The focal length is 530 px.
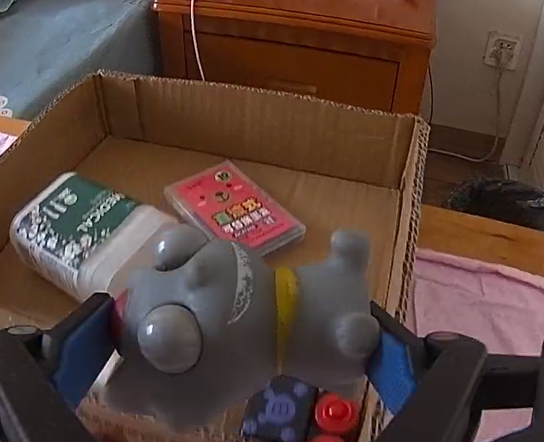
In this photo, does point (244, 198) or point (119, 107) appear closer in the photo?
point (244, 198)

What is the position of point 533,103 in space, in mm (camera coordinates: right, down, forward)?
(645, -275, 1189)

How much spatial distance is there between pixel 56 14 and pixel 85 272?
76.7 cm

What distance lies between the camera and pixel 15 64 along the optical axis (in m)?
0.73

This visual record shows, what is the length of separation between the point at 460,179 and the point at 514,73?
0.987ft

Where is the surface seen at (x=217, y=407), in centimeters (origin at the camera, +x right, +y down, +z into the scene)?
(-1.3, 4.5, 12.4)

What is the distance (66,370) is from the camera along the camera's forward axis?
10.0 centimetres

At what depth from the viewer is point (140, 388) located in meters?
0.12

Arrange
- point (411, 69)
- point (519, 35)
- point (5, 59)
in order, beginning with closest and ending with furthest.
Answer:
point (5, 59), point (411, 69), point (519, 35)

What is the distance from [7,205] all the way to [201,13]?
62.9 cm

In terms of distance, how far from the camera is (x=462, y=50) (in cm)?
118.0

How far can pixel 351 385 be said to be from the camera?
0.408ft

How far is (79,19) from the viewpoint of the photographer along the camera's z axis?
0.84 meters

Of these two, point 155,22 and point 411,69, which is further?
point 155,22

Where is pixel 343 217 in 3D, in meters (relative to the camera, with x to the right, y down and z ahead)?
(0.049, -0.002, 0.369)

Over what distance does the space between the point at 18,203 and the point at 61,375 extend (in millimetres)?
272

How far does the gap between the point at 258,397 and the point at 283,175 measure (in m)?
0.20

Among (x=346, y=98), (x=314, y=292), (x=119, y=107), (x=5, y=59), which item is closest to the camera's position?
(x=314, y=292)

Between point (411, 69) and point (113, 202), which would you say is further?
point (411, 69)

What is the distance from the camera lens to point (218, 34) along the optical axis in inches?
34.38

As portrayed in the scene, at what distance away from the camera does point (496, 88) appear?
1223 millimetres

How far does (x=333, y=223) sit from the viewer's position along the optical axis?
0.36 meters

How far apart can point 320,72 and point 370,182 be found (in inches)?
21.10
